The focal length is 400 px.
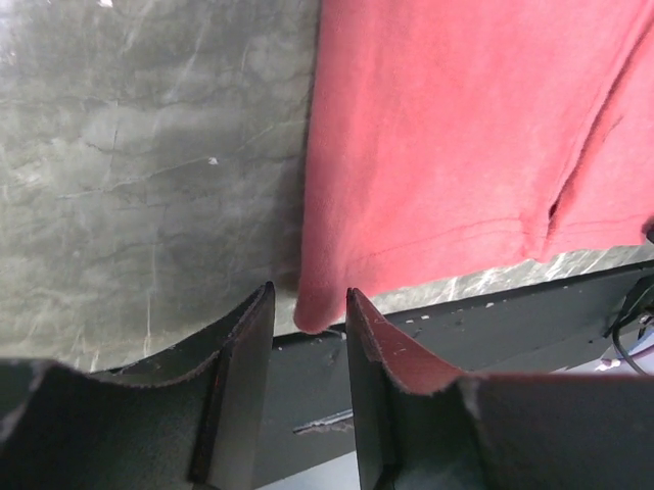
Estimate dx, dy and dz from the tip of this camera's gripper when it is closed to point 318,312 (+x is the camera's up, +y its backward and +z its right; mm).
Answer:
(-7, -3, 3)

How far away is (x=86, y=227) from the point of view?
110mm

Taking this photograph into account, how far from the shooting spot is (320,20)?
0.106 meters

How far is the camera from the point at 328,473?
275 mm

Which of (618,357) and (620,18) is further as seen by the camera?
(618,357)

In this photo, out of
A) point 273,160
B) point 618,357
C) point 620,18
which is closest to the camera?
point 273,160

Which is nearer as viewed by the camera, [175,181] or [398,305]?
[175,181]

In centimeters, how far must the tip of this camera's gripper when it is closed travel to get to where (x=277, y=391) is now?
6.7

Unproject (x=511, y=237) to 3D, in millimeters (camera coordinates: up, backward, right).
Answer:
(5, -197, 92)

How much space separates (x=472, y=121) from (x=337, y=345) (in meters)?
0.115

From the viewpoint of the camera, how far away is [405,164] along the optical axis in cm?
14.4

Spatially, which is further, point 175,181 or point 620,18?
point 620,18

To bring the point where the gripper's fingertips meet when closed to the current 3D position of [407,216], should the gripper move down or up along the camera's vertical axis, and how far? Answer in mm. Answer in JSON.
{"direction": "up", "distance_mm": 30}

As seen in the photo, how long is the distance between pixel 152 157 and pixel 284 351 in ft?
0.336

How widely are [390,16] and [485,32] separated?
3.8cm

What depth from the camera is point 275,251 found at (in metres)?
0.146

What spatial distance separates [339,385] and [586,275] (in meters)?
0.209

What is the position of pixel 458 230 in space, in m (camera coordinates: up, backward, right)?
(0.008, -0.178, 0.059)

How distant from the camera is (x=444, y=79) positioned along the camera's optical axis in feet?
0.425

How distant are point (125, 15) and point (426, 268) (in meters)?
0.144

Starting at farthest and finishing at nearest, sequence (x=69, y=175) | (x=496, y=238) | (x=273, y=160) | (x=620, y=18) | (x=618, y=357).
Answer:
1. (x=618, y=357)
2. (x=496, y=238)
3. (x=620, y=18)
4. (x=273, y=160)
5. (x=69, y=175)

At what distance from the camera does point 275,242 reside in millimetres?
143

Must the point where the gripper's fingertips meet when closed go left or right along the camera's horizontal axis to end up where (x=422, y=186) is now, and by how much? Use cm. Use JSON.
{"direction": "right", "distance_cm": 4.3}

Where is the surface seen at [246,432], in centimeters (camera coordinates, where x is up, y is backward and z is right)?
(-4.9, -10.4, -2.1)

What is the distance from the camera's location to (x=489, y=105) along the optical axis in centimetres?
14.5

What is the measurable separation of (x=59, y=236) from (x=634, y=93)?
0.228 meters

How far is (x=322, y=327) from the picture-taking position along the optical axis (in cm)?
15.8
